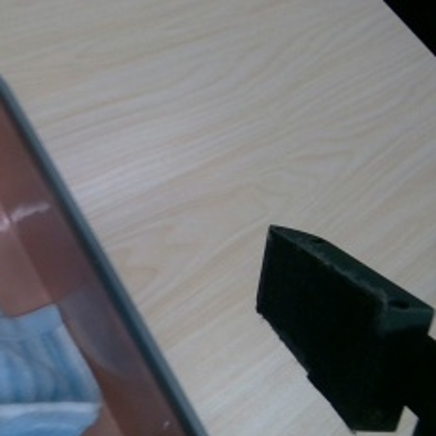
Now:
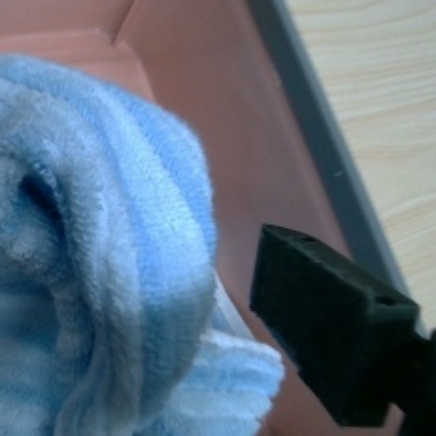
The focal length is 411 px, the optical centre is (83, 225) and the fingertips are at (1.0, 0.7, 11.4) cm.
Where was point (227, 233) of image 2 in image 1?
[69, 302]
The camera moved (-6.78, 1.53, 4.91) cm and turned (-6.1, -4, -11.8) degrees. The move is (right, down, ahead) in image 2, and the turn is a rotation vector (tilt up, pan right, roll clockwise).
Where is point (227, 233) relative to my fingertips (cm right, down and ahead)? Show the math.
Same point in image 1: (69, 302)
Lens distortion: small
Corrected for the turn = (69, 302) rotated by (6.1, 4, 11.8) degrees = (87, 256)
Disparity in x = 87 - 227 = -140 px
Pixels from centre = 87 - 83 = 4 px
Depth = (focal length * move right - pixels from centre * move ahead) / disparity = (411 * (-6.78) - 4 * 4.91) / (-140) = (-2786.58 - 19.64) / (-140) = -2806.22 / (-140) = 20.0 cm
Right of the camera = (x - centre x) * depth / focal length = (227 - 83) * 20.0 / 411 = 7.0 cm
Down from the camera = (y - centre y) * depth / focal length = (233 - 225) * 20.0 / 411 = 0.4 cm
From the fingertips = (right, down, depth) - fingertips = (7.0, 0.4, 20.0) - (1.0, 0.7, 11.4) = (6.0, -0.3, 8.6) cm
Between the fingers? no
